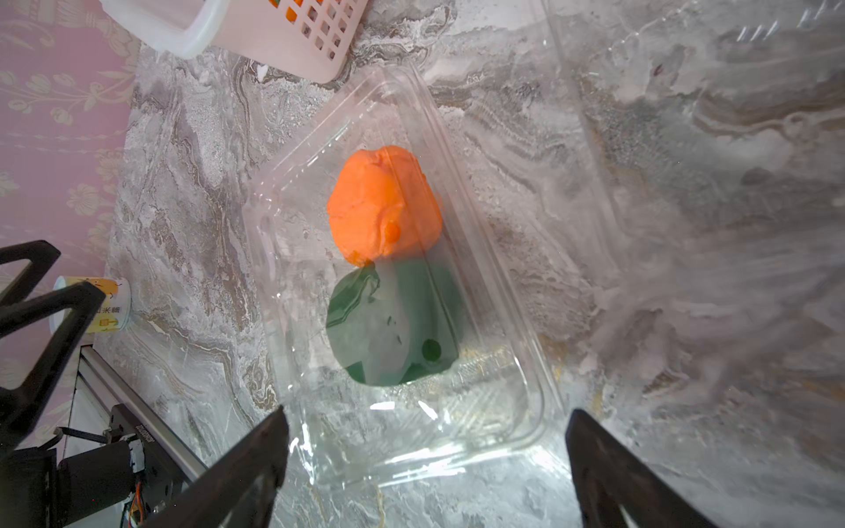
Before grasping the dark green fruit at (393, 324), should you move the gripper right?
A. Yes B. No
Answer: B. No
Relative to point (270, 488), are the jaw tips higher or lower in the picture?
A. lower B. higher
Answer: B. higher
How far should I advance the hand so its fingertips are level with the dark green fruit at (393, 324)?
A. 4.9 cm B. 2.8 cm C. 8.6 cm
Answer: A. 4.9 cm
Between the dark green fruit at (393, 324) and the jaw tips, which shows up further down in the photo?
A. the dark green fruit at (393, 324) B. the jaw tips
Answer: B. the jaw tips
